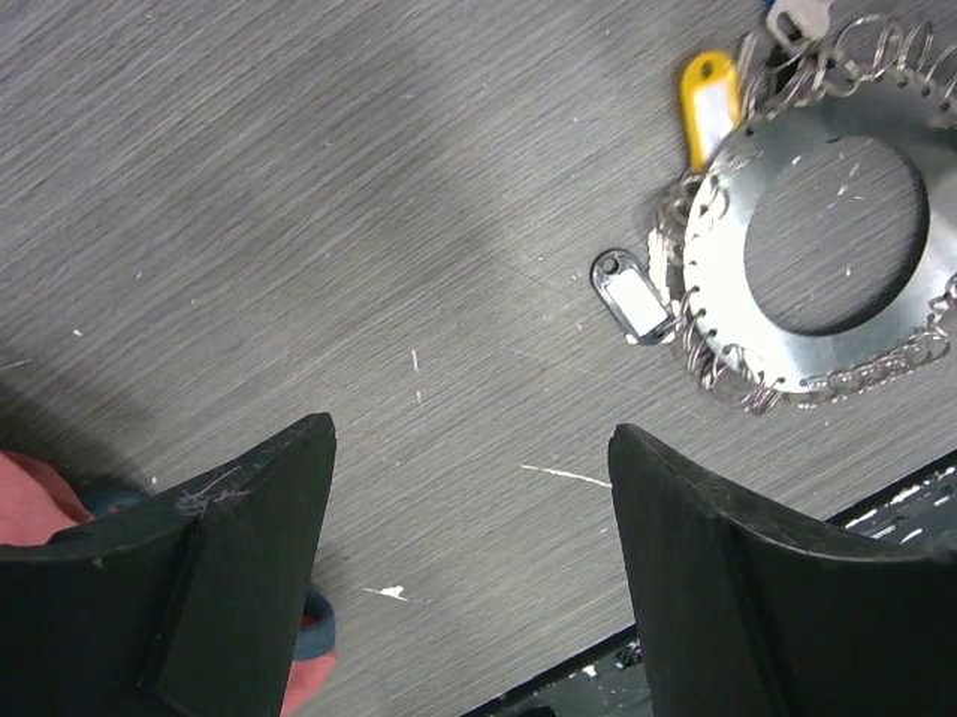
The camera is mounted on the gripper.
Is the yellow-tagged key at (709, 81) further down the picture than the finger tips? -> No.
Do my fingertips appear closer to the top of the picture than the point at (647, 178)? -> No.
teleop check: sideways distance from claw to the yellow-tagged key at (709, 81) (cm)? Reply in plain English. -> Estimate: 9.2 cm right.
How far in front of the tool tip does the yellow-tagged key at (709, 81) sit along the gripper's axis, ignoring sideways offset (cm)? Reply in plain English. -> I'd say 14.6 cm.
